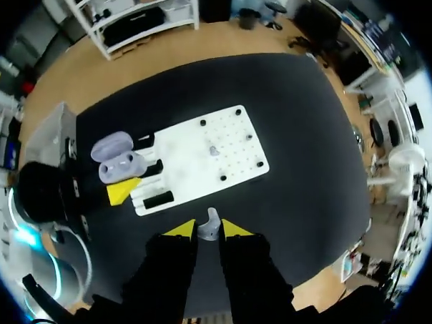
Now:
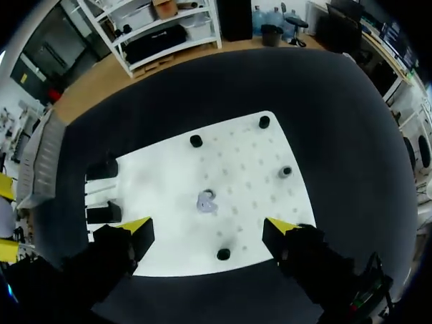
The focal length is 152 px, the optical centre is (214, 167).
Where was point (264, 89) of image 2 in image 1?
[239, 90]
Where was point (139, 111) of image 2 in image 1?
[158, 103]
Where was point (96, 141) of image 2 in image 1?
[123, 124]
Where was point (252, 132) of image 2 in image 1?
[232, 117]
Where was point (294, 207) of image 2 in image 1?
[255, 154]
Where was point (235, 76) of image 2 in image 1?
[221, 81]
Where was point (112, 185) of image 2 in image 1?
[150, 152]
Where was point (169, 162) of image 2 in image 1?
[188, 134]
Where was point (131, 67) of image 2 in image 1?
[108, 50]
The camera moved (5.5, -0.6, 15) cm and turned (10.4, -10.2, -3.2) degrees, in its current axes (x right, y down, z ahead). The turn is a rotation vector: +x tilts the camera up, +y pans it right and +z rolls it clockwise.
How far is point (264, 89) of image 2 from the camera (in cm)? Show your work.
Match in image 1: (239, 90)
Lens distortion: too large to triangulate
Depth ≈ 18.9 cm
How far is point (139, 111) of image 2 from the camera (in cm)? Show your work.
Match in image 1: (158, 103)
Lens distortion: too large to triangulate
Depth ≈ 21.1 cm
